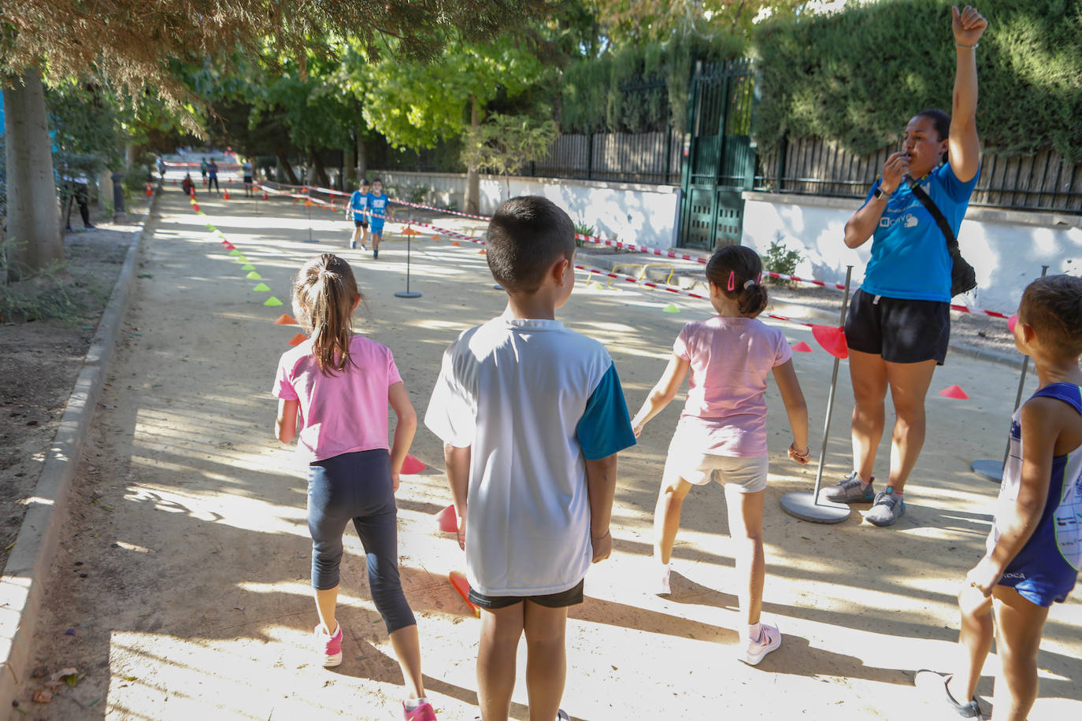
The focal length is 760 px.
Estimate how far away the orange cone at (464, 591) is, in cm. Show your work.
Opposite edges: (455, 570), (479, 618)
Actual span: about 24.1 cm
Span in pixels = sqrt((479 - 455)^2 + (618 - 570)^2) = 54 px
Depth = focal length * actual span / span in pixels = 760 * 24.1 / 54 = 339.2 cm
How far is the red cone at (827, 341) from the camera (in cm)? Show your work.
Opposite edges: (813, 336), (845, 336)
Actual span: about 17.7 cm
Span in pixels = 845 - 813 = 32 px
Depth = focal length * actual span / span in pixels = 760 * 17.7 / 32 = 420.4 cm
